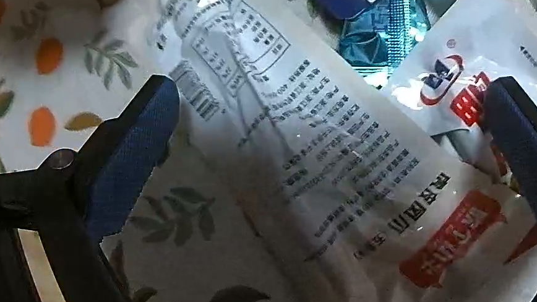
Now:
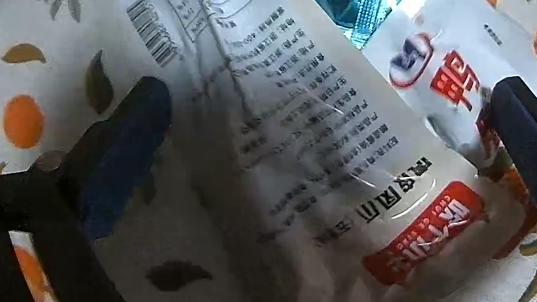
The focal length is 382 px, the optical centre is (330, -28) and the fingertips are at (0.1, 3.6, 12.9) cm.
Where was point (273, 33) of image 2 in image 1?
[302, 83]
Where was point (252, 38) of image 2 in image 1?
[284, 89]
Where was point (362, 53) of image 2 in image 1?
[382, 89]
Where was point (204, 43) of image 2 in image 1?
[243, 96]
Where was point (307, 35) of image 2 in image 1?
[331, 81]
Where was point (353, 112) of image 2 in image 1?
[378, 141]
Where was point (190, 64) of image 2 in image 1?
[233, 116]
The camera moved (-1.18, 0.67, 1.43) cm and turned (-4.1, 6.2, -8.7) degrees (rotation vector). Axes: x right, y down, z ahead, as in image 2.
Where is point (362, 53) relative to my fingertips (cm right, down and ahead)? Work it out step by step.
Match in image 1: (382, 89)
Lens distortion: small
With the camera's turn undone = (382, 89) rotated by (4.1, -6.2, 8.7) degrees = (324, 62)
Shift in x = 324 - 362 = -38 px
Pixels from centre = 324 - 330 = -6 px
Depth = (focal length · move right - pixels from centre · move ahead) / shift = (382 · (-1.18) - (-6) · 1.43) / (-38) = (-450.76 - (-8.58)) / (-38) = -442.18 / (-38) = 11.6 cm
Right of the camera = (x - centre x) · depth / focal length = (362 - 330) · 11.6 / 382 = 1.0 cm
Down from the camera = (y - centre y) · depth / focal length = (53 - (-28)) · 11.6 / 382 = 2.5 cm
From the fingertips = (right, down, depth) - fingertips = (1.0, 2.5, 11.6) - (0.1, 3.6, 12.9) = (0.9, -1.1, -1.3) cm
If I closed now, would that point be between the fingertips? maybe
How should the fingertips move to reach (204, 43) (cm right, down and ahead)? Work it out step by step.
Match in image 1: (243, 96)
Lens distortion: small
With the camera's turn undone = (243, 96) rotated by (4.1, -6.2, 8.7) degrees = (184, 52)
Shift in x = 184 - 204 = -20 px
Pixels from centre = 184 - 330 = -146 px
Depth = (focal length · move right - pixels from centre · move ahead) / shift = (382 · (-1.18) - (-146) · 1.43) / (-20) = (-450.76 - (-208.78)) / (-20) = -241.98 / (-20) = 12.1 cm
Right of the camera ≈ -4.2 cm
Down from the camera ≈ 2.3 cm
From the fingertips = (right, down, depth) - fingertips = (-4.2, 2.3, 12.1) - (0.1, 3.6, 12.9) = (-4.3, -1.3, -0.8) cm
If I closed now, would that point be between the fingertips? maybe
